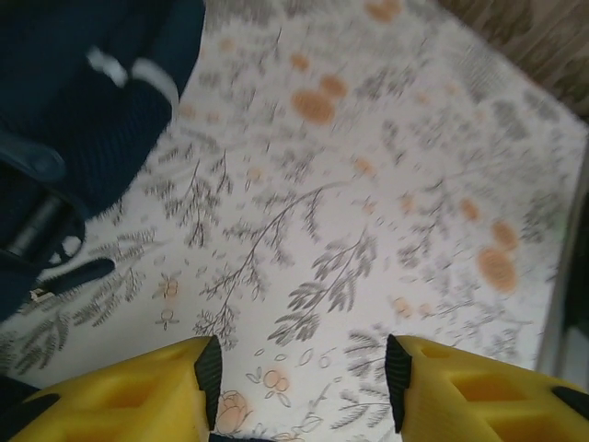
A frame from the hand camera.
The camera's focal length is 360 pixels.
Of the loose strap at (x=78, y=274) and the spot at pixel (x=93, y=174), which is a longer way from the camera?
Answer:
the loose strap at (x=78, y=274)
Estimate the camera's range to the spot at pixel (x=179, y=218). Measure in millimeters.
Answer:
roughly 214 mm
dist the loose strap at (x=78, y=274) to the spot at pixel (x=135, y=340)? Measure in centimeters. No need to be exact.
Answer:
roughly 4 cm
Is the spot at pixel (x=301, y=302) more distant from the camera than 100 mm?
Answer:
yes
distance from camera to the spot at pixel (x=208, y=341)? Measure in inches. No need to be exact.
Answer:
roughly 3 in
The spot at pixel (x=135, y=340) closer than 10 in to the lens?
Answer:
yes
